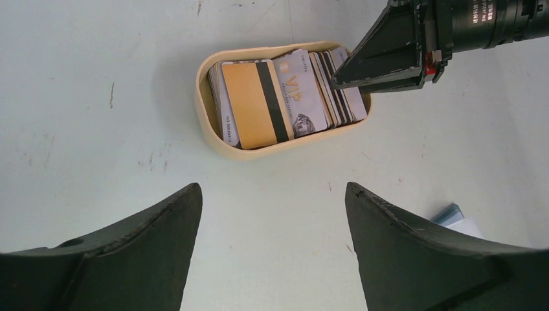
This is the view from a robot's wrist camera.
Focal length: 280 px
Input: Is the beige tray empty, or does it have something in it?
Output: The beige tray has a row of cards in it.
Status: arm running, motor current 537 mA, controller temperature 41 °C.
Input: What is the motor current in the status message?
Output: The motor current is 537 mA.
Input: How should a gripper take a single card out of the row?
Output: Pinch it gently by its edge.
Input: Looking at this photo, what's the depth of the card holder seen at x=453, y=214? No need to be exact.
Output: In camera coordinates, the card holder seen at x=453, y=214 has a depth of 36 cm.
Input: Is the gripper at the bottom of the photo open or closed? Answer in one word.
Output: Open
